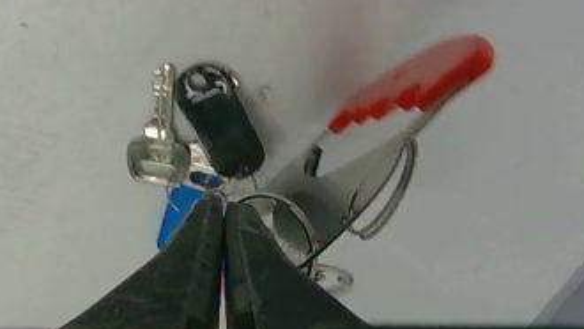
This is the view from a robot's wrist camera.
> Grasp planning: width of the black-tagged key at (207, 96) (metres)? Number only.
0.021
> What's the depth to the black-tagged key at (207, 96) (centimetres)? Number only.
25.7
